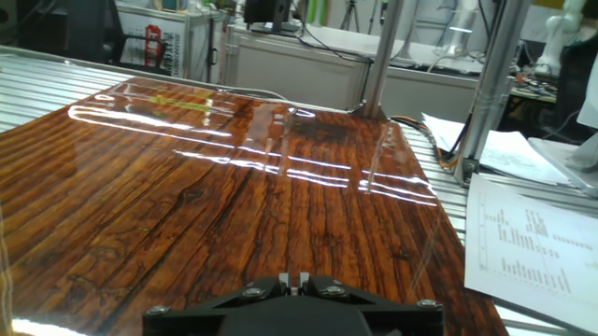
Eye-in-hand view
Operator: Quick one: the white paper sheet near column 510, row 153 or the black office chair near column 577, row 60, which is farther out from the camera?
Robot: The black office chair.
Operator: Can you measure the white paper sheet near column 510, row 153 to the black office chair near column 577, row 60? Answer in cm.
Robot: Around 177.3 cm.
